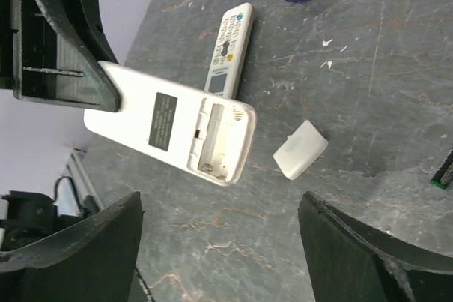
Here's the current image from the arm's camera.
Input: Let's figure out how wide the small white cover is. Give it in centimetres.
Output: 4.7 centimeters
